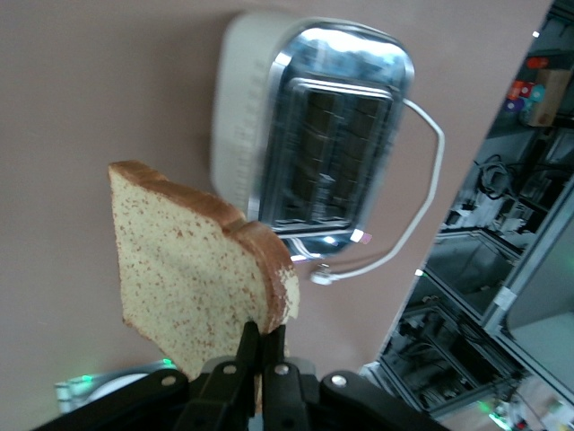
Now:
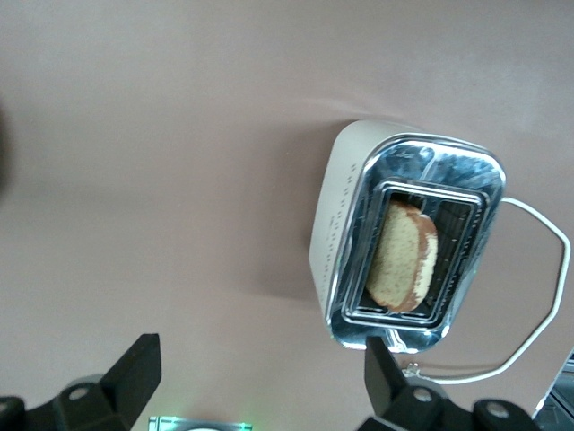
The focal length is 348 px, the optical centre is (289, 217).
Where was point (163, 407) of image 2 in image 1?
[70, 369]
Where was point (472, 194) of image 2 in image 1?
[382, 89]
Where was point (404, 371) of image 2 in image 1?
[316, 273]
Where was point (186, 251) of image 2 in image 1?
[58, 193]
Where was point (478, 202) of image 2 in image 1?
[387, 97]
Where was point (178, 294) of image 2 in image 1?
[58, 246]
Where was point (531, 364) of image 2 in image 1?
[412, 244]
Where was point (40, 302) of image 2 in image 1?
out of view
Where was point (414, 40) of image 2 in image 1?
out of view
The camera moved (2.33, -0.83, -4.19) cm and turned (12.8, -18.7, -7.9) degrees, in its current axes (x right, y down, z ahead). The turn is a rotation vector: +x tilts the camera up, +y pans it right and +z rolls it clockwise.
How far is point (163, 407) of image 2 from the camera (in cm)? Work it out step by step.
In image 1: (70, 369)
Lens distortion: small
With the camera's turn undone = (70, 369) rotated by (-12.8, 18.7, 7.9) degrees = (168, 416)
Shift in y = 416 - 407 = 9 px, too small to triangulate
Estimated depth: about 64.4 cm
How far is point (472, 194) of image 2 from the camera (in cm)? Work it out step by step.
In image 1: (382, 89)
Lens distortion: small
With the camera's turn undone = (382, 89) rotated by (-12.8, 18.7, 7.9) degrees = (525, 182)
Shift in x = 525 - 472 = 53 px
Pixels from centre = 525 - 289 = 236 px
Depth = (focal length * move right - pixels from centre * move ahead) / shift = (348 * 2.33 - 236 * (-4.19)) / 53 = (810.84 - (-988.84)) / 53 = 1799.68 / 53 = 34.0 cm
